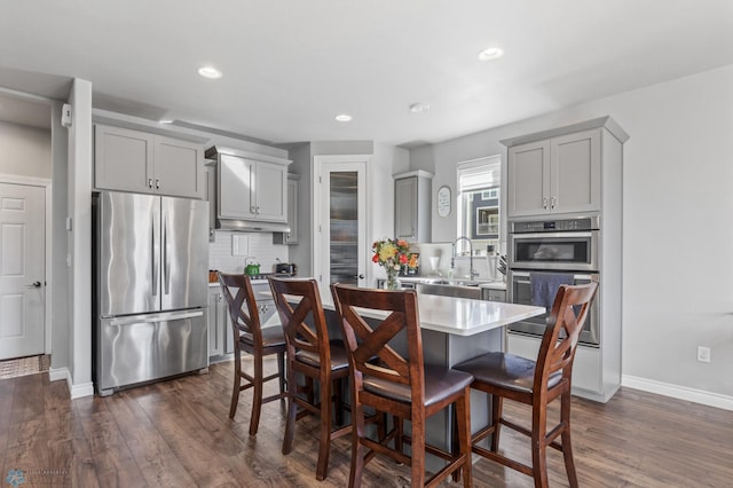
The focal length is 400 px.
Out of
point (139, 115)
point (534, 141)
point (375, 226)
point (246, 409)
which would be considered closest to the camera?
point (246, 409)

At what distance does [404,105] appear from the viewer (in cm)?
396

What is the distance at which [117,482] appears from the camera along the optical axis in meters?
2.08

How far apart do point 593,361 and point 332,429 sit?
215 cm

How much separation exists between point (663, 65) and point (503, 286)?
2.18 meters

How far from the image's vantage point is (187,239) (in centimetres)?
384

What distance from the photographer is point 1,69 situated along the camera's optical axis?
3.11 meters

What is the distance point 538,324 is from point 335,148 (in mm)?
3256

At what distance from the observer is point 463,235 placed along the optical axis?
16.4 feet

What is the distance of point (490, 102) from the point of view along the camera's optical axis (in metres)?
3.83

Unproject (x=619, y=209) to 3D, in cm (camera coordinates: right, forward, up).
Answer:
(222, 351, 31)

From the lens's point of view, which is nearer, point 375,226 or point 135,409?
point 135,409

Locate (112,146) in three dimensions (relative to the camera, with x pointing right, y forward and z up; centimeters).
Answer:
(-232, 364, 89)

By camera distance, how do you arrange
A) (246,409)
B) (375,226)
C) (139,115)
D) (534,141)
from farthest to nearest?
(375,226) → (139,115) → (534,141) → (246,409)

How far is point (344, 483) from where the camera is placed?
205 cm

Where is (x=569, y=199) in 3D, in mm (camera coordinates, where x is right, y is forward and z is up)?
(1715, 3365, 372)

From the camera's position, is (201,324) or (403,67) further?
(201,324)

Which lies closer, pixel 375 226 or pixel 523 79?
pixel 523 79

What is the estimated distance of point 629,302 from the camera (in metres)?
3.55

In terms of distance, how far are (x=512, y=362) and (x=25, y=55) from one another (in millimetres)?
3894

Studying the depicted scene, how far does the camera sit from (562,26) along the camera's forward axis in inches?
99.3

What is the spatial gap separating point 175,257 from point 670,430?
4.15m

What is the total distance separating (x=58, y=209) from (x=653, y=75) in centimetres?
540
